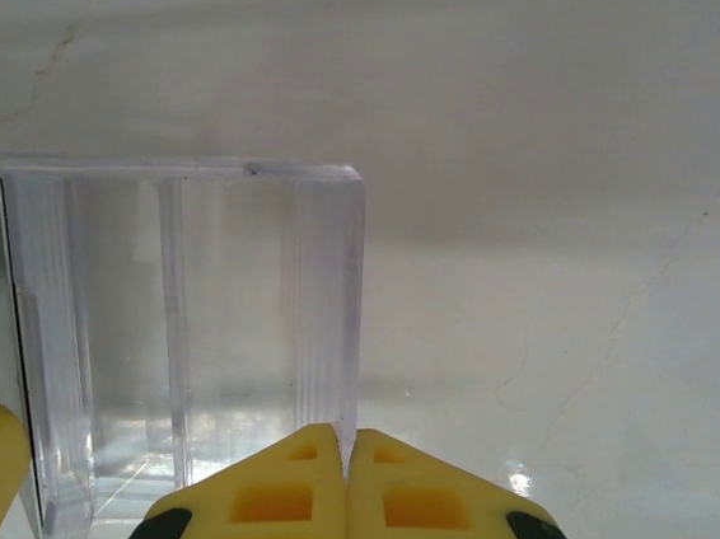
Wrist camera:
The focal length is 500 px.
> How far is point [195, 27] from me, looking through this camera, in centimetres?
It's roughly 13cm from the lens.
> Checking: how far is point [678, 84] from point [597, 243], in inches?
About 2in.
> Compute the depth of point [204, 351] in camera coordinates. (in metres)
The depth is 0.15m.
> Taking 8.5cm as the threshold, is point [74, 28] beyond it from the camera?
yes
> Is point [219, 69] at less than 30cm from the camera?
yes
